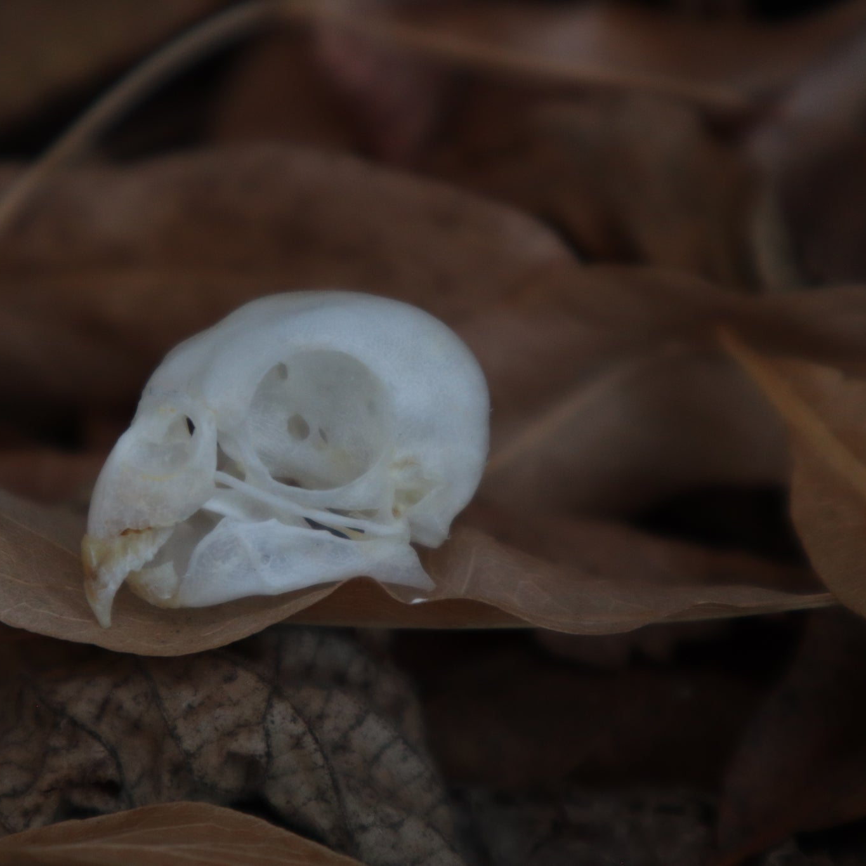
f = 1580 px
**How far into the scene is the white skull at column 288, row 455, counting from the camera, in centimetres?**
Roughly 11.4 cm

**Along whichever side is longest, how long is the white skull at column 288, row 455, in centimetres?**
Roughly 3.0 cm

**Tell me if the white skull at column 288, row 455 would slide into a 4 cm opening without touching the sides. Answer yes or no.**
Yes

